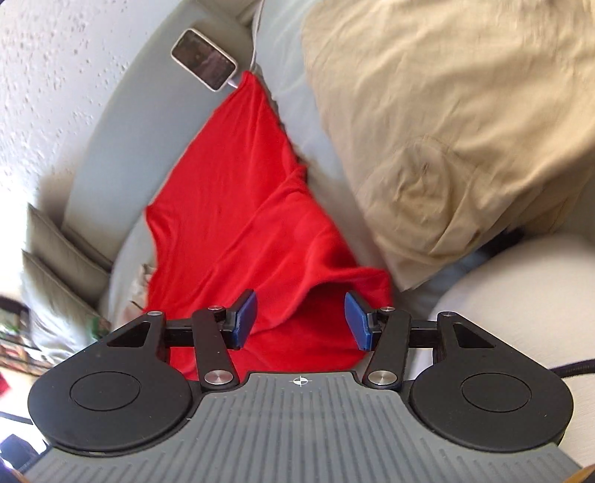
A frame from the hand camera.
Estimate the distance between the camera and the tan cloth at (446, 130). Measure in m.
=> 0.104 m
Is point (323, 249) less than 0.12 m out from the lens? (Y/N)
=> N
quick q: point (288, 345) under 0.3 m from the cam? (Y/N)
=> Y
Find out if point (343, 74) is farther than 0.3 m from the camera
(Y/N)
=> N
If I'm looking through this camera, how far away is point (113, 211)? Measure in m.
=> 0.722 m
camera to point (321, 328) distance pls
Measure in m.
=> 0.187 m
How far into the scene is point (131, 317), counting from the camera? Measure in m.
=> 0.411 m
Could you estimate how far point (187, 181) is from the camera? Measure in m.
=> 0.506 m
